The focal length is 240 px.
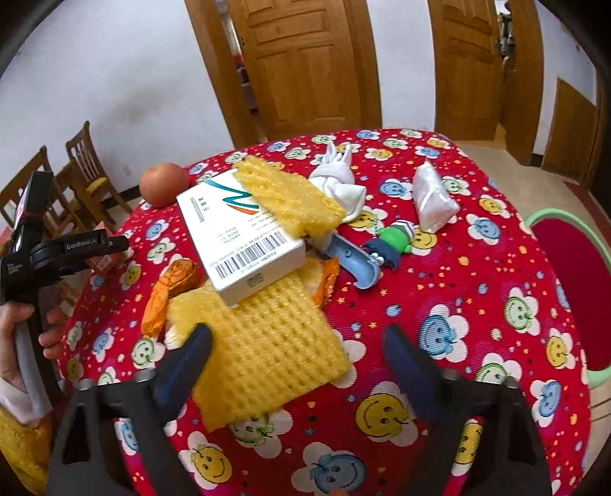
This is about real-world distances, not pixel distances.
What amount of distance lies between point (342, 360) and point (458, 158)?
12.26 inches

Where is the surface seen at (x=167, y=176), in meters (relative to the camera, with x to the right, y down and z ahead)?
(-0.189, -0.120, 0.281)

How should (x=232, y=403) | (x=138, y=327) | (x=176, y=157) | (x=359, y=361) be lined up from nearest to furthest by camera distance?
1. (x=232, y=403)
2. (x=359, y=361)
3. (x=138, y=327)
4. (x=176, y=157)

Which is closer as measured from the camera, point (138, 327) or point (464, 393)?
point (464, 393)

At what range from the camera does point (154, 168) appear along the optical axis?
0.922 feet

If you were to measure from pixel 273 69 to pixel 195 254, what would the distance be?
5.520 ft

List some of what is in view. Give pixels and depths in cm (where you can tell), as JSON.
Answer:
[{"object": "orange wrapper", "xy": [172, 290], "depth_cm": 14.7}, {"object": "tissue pack", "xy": [434, 198], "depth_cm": 16.0}, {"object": "blue scoop", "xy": [354, 259], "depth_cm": 16.4}, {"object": "red-seated stool", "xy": [573, 275]}, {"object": "white cloth", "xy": [340, 179], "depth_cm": 19.2}, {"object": "yellow foam net", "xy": [267, 351]}]

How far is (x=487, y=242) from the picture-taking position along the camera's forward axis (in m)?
0.156

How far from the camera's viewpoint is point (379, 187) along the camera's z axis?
0.752ft

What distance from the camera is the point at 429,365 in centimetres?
6.9

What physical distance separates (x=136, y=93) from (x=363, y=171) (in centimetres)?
178.5

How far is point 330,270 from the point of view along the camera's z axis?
15.0cm

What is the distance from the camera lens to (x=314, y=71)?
3.902ft

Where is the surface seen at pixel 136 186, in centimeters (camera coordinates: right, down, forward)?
(-149.7, -68.5, 168.6)

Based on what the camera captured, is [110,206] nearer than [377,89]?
No

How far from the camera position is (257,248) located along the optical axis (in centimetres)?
11.1

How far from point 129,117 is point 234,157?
1.677m

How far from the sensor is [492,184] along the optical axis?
20.3cm
